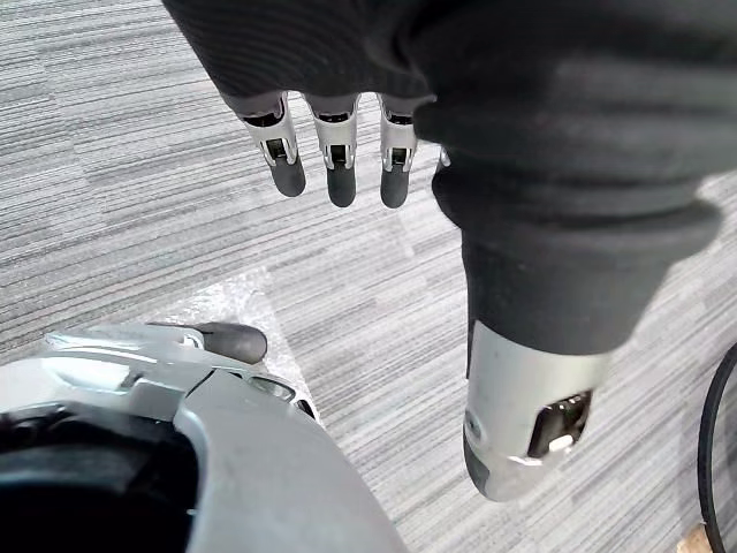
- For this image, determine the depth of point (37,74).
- about 0.487 m
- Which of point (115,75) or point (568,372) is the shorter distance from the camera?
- point (568,372)
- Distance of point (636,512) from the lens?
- about 0.751 m
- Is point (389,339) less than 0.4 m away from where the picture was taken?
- nope
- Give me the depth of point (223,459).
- about 0.100 m
